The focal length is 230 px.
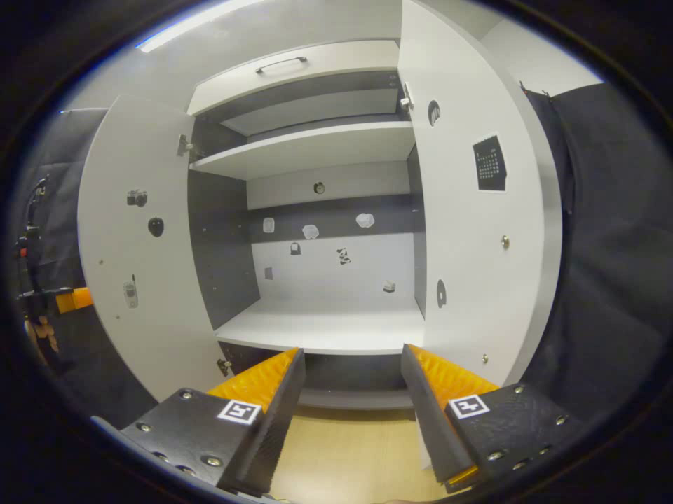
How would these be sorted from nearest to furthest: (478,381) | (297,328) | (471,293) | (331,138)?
(478,381)
(471,293)
(331,138)
(297,328)

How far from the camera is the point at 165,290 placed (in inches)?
13.66

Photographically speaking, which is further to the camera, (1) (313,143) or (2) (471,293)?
(1) (313,143)

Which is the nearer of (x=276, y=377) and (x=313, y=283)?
(x=276, y=377)

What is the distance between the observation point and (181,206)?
1.324 ft

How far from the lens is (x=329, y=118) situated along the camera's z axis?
0.603 meters

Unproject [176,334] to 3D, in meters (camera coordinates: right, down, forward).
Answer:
(-0.332, 0.186, 0.350)

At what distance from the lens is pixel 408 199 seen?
1.963 feet

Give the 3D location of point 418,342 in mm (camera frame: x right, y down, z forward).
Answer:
(166, 212, 410)

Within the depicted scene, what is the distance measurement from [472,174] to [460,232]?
67 millimetres

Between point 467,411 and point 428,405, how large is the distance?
24mm

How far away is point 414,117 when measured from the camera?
0.299 m

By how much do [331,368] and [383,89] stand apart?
90.0 cm

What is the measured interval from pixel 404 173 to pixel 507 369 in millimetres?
601

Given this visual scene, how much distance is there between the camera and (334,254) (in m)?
0.664

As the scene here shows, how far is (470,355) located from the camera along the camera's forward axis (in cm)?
15.9

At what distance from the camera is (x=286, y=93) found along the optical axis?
1.326 ft

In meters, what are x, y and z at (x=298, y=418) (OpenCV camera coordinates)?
(-0.126, 0.575, 0.509)

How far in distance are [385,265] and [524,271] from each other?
1.816 ft

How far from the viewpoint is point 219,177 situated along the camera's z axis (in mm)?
538

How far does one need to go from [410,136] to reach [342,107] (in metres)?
0.287

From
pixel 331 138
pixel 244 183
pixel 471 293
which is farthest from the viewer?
pixel 244 183

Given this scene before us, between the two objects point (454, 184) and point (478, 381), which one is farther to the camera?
point (454, 184)
